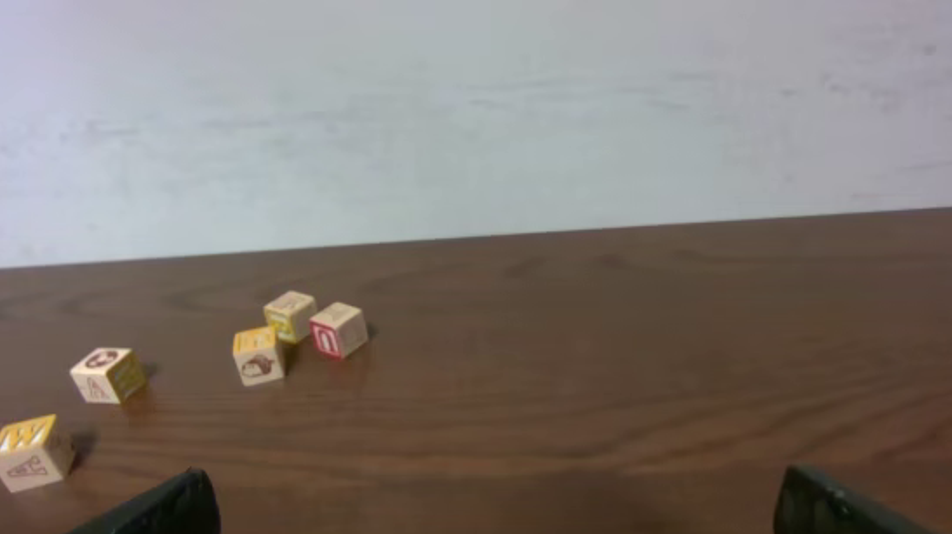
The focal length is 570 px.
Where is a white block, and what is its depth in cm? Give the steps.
Position in the image: (110, 373)
Endpoints: (107, 348), (107, 402)
Apparent size = 402 - 348 = 54 px
Real size ≈ 3.9 cm
Depth = focal length · real size / apparent size = 570 · 3.9 / 54 = 41.2 cm
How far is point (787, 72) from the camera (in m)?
0.53
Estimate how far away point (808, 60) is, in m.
0.52
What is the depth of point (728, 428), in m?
0.34
